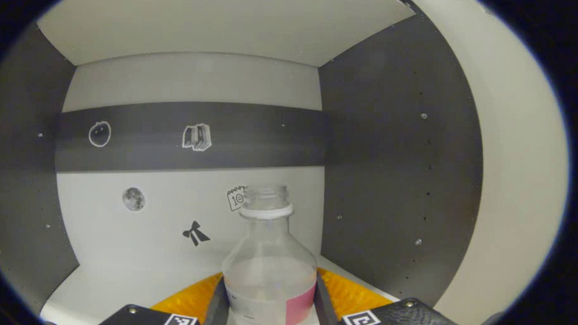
[INFO] depth to the surface at [124, 82]: 22.1 cm
[INFO] the surface at [233, 103] distance to camera: 30.8 cm
[INFO] more remote of the surface at [199, 108] and the surface at [216, 314]: the surface at [199, 108]
[INFO] more distant of the surface at [323, 83] / the surface at [124, 116]: the surface at [323, 83]
[INFO] depth of the surface at [353, 171]: 31.0 cm
[INFO] direct distance the surface at [353, 171]–the surface at [199, 108]: 26.9 cm
